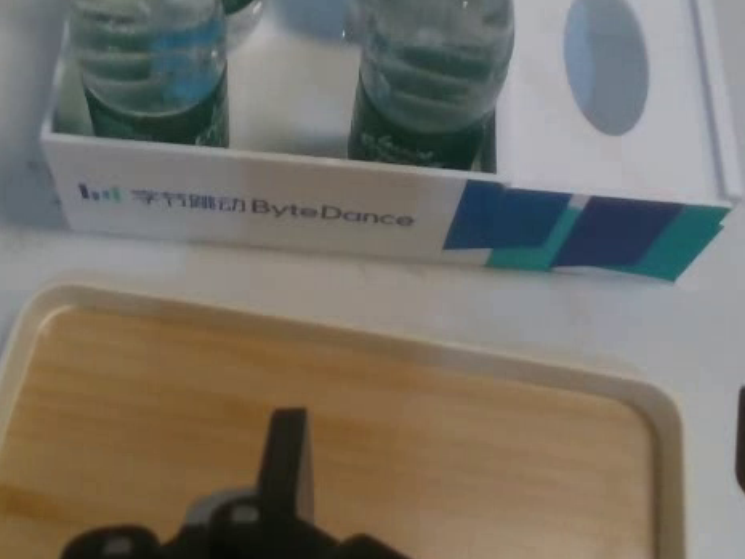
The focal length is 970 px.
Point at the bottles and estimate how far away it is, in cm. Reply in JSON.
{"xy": [148, 24], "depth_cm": 35.5}
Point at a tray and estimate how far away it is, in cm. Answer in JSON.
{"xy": [148, 409], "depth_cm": 42.5}
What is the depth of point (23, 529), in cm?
39.7
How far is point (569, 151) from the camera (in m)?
0.425
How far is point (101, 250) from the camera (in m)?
0.462
